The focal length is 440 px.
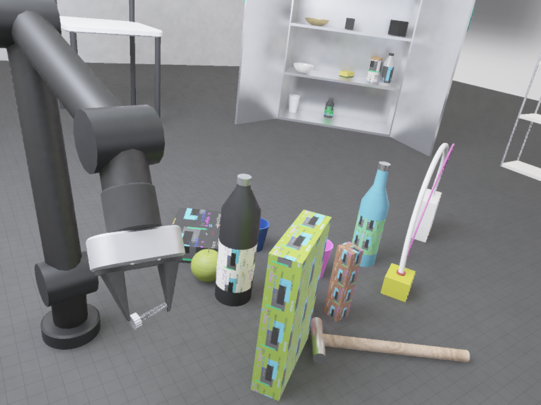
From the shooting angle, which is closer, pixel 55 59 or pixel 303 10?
pixel 55 59

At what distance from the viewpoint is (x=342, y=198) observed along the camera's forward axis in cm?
166.6

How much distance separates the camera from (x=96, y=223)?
1289 millimetres

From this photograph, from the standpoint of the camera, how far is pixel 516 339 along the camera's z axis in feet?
3.366

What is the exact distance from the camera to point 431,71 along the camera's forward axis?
2249 mm

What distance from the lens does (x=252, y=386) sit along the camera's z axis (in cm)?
80.2

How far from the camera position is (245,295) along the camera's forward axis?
1017 mm

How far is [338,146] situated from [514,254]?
42.27 inches

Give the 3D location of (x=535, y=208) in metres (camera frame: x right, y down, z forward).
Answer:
(1.097, 0.027, 1.803)

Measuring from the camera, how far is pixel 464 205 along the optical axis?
5.730 feet

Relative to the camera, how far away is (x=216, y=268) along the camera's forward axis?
1.017 metres

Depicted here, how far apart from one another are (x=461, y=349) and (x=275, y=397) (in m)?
0.429

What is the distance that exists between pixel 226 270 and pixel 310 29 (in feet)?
6.934

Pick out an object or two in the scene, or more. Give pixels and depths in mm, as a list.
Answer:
- bottle [372, 217]: 1173 mm
- box [343, 281]: 966 mm
- bolt [138, 319]: 526 mm

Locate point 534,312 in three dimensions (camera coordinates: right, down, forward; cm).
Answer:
(68.7, 28.8, 113.3)

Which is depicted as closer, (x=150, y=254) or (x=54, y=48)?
(x=150, y=254)

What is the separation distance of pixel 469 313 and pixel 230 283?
2.006 feet

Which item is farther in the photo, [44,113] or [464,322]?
[464,322]
